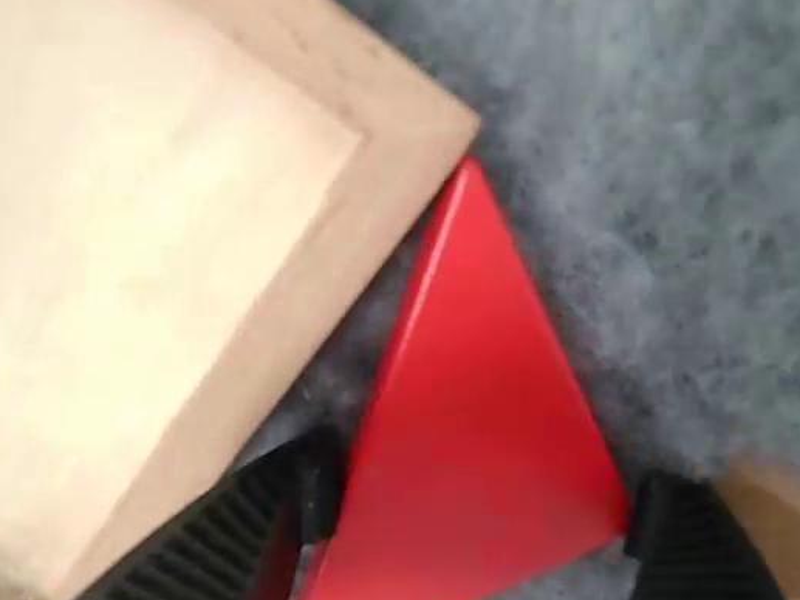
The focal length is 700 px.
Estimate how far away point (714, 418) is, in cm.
11.2
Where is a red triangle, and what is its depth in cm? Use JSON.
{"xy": [483, 484], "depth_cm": 11.0}
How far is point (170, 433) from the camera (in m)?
0.11
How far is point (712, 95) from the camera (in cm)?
9.3
